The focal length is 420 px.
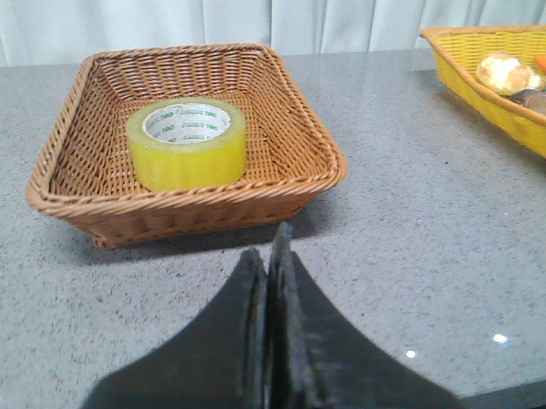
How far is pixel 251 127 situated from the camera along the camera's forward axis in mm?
506

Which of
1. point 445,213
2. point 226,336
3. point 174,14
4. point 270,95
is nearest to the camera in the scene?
point 226,336

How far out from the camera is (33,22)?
0.65m

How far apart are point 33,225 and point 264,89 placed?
0.978 ft

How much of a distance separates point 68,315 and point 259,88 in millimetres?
356

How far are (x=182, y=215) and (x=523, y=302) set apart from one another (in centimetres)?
26.2

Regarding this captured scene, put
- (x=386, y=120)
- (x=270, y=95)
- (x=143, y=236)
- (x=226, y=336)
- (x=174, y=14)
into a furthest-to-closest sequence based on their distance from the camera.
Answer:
(x=174, y=14), (x=386, y=120), (x=270, y=95), (x=143, y=236), (x=226, y=336)

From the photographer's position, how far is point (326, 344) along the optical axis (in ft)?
0.23

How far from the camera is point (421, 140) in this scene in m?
0.51

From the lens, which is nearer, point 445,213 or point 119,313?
point 119,313

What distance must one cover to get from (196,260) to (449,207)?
24.3cm

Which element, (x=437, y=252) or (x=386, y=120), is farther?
(x=386, y=120)

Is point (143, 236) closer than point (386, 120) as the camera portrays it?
Yes

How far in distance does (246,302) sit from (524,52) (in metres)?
0.73

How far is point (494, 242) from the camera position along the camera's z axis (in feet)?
1.19

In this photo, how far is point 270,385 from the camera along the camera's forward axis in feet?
0.29

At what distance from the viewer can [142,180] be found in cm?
38.8

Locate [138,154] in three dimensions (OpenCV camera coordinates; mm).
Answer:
(-119, -27, 370)

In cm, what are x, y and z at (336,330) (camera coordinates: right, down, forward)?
(1.1, 2.6, 7.7)

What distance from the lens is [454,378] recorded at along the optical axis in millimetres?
260

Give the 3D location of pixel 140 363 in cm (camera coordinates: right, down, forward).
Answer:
(-2.0, 2.7, 6.3)

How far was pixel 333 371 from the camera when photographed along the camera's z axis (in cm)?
6.3

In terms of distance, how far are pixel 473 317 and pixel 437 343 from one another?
0.04 metres
